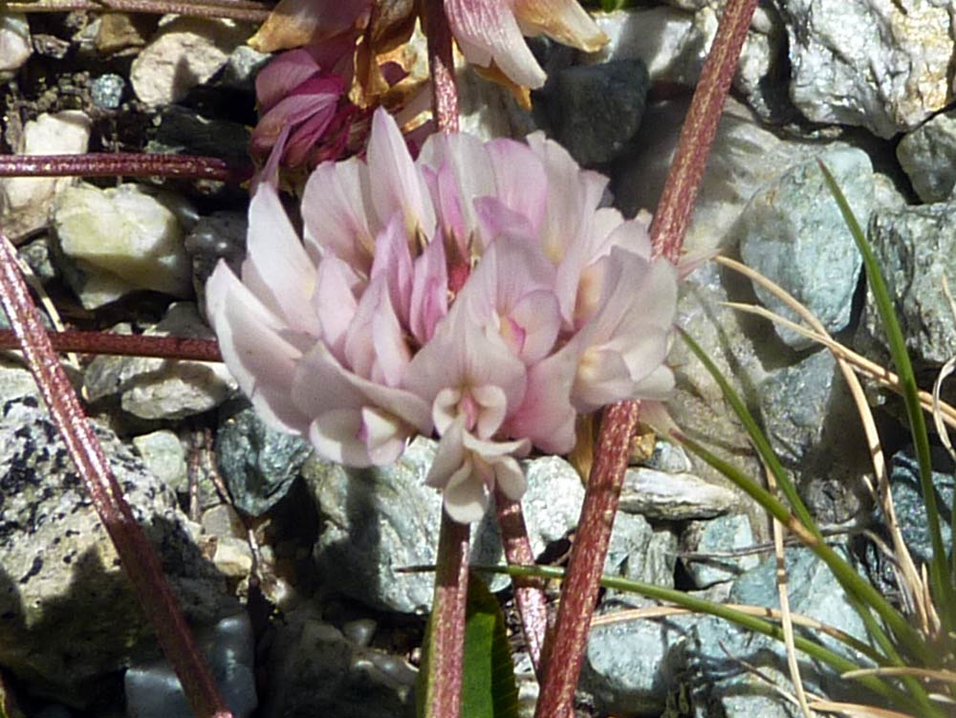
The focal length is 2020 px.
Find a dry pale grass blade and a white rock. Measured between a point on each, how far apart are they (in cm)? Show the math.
Dry pale grass blade: pixel (870, 435), depth ≈ 9.7 cm
White rock: pixel (162, 375), depth ≈ 11.3 cm
Offset in the image plane ≈ 3.7 cm
Depth offset = 11.3 - 9.7 = 1.6 cm
Straight-line distance = sqrt(offset in the image plane^2 + depth offset^2) = sqrt(3.7^2 + 1.6^2) = 4.0 cm
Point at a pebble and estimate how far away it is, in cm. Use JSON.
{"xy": [808, 239], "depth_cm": 11.1}
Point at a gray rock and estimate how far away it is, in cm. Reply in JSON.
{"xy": [411, 524], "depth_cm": 10.8}
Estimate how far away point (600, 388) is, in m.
0.08
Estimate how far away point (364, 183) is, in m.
0.08
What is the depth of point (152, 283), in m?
0.12
